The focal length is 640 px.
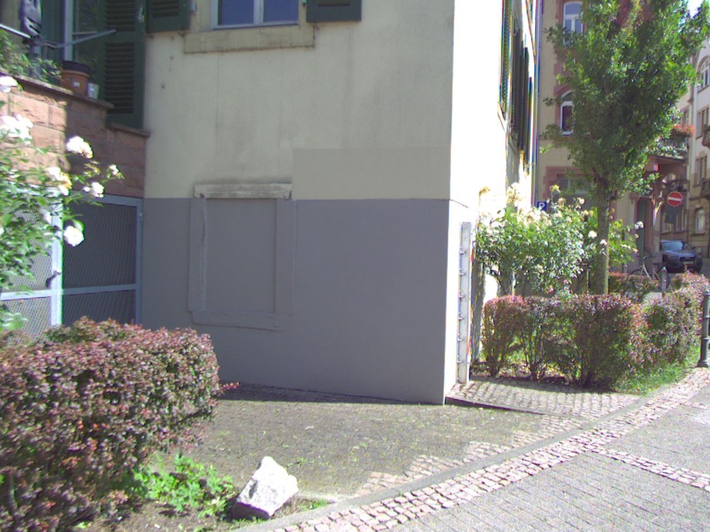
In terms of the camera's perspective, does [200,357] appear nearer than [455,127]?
No

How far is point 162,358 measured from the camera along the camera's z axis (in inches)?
250

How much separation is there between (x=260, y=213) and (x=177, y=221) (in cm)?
85

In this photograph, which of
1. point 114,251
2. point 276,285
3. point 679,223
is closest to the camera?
point 276,285

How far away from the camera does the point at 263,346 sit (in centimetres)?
603

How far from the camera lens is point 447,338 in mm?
5499

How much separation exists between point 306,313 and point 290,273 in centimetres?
38

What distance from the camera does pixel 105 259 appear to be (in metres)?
6.36

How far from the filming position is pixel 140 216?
632cm

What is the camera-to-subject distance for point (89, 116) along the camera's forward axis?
5.66 meters

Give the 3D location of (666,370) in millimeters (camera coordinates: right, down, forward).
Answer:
(3303, 1072, 6659)

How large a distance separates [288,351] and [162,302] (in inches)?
53.6

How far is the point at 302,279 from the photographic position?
5.90 meters

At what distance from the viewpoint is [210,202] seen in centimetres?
619

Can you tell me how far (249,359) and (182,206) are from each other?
5.08 feet

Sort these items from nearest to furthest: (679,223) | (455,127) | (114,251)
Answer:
(455,127) < (114,251) < (679,223)

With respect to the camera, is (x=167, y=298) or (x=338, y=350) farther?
(x=167, y=298)

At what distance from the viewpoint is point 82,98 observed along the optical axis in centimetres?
553

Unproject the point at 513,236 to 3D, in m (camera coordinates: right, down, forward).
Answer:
(1.74, -0.31, 6.99)

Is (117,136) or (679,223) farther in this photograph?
(679,223)

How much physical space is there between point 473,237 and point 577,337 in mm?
1381

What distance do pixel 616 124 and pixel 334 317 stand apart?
7.49m

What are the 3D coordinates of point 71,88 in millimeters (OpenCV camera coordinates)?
(-2353, -1424, 5519)
